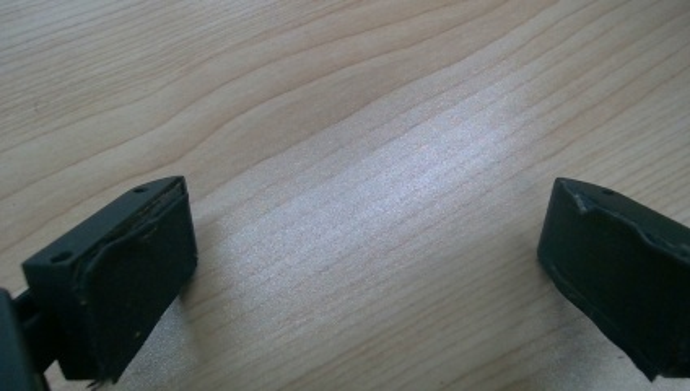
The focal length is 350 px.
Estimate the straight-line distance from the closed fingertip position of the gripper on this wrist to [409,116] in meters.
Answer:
0.032

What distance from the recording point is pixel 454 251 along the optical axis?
105 mm

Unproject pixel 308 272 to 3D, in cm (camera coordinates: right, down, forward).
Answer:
(-1.1, 2.2, 10.1)

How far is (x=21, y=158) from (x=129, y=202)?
0.070 metres

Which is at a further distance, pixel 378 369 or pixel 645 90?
pixel 645 90

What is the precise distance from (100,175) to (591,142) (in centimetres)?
16.0

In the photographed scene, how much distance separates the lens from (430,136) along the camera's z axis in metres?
0.118

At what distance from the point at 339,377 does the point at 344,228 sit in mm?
40

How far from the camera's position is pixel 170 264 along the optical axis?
0.253 feet

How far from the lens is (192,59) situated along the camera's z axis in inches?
4.93

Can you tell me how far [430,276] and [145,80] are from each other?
115 mm

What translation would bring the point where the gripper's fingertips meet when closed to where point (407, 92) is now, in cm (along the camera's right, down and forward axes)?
(1.2, -3.8, 1.2)

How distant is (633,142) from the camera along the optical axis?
0.119m

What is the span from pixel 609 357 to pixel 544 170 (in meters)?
0.056

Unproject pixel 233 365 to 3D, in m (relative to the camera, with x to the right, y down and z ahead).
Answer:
(-0.029, 0.045, 0.092)

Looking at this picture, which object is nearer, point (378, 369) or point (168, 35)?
point (378, 369)

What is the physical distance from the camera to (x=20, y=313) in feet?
0.186

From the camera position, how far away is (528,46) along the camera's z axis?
0.132 metres

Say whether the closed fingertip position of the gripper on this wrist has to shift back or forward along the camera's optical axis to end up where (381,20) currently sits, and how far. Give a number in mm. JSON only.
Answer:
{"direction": "forward", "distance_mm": 23}

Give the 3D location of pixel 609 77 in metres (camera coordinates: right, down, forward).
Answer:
(0.097, -0.044, 0.129)

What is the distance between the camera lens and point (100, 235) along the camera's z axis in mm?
60

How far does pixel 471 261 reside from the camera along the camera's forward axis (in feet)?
0.341

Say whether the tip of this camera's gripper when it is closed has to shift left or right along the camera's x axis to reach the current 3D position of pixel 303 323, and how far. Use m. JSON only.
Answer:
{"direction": "left", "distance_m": 0.021}

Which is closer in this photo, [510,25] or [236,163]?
[236,163]

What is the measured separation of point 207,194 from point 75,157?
0.147ft
